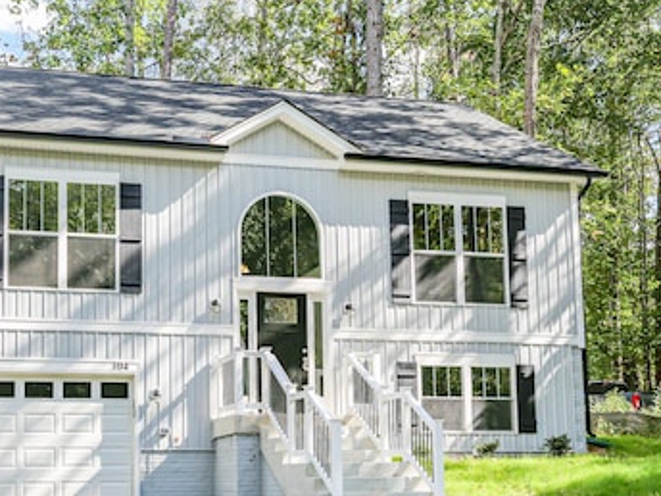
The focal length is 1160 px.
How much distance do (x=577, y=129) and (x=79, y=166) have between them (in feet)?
67.2

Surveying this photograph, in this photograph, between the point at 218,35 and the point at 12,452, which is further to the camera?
the point at 218,35

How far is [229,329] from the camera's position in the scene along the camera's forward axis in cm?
1581

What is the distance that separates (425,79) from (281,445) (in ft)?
70.3

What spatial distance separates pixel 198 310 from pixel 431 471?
3917 millimetres

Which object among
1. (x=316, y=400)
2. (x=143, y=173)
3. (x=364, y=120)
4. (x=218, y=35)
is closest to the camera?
(x=316, y=400)

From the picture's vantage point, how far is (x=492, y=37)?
3004 centimetres

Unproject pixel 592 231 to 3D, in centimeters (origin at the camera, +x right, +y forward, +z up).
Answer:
(602, 2744, 38)

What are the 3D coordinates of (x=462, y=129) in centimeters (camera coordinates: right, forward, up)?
(210, 1890, 190)

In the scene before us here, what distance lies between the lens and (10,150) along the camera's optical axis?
1496 centimetres

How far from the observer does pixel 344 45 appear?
30.9 meters

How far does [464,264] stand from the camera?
17.3m

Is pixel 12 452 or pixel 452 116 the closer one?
pixel 12 452

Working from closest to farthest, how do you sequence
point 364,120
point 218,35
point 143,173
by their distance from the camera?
point 143,173 < point 364,120 < point 218,35

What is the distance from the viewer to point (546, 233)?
17.9m

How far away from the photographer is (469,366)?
56.2 feet

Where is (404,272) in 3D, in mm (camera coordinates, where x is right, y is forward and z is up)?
(1060, 16955, -346)

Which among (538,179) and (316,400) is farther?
(538,179)

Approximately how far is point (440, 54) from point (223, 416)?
812 inches

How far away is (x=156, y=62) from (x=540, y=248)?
55.9 ft

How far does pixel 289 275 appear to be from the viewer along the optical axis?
16.4m

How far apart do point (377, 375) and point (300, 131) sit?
362cm

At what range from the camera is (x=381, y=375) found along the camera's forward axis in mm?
16507
